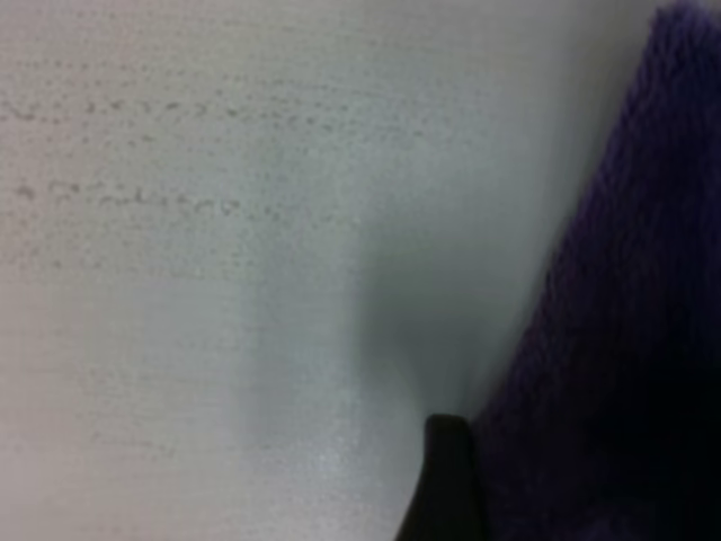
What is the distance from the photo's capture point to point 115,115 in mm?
119

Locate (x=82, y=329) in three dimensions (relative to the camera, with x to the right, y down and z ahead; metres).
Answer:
(-0.052, 0.010, 0.131)

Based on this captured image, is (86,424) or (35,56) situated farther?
(86,424)

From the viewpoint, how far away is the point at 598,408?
0.119 metres

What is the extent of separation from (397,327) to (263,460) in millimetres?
39

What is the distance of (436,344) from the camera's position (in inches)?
5.05

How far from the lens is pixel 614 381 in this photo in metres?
0.117

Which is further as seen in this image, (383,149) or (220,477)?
(220,477)

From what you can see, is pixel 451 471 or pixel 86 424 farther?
pixel 86 424

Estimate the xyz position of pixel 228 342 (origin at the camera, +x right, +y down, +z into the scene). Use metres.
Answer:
(-0.024, 0.013, 0.130)

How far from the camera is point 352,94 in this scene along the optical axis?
0.379 feet

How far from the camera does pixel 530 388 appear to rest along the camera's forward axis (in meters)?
0.122

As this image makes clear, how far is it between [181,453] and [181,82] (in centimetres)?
7.2

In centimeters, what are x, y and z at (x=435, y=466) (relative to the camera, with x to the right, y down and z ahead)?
(1.2, 2.9, 10.4)

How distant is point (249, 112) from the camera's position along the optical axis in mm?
117

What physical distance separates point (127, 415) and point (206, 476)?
20 mm

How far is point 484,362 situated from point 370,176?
0.041 metres

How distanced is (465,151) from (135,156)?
0.188ft

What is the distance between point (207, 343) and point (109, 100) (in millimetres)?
47

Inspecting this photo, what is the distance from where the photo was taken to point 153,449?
138 millimetres

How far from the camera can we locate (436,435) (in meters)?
0.115
